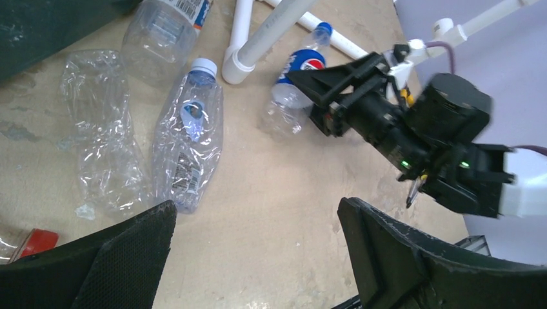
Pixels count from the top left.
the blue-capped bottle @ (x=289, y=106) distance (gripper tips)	11 inches
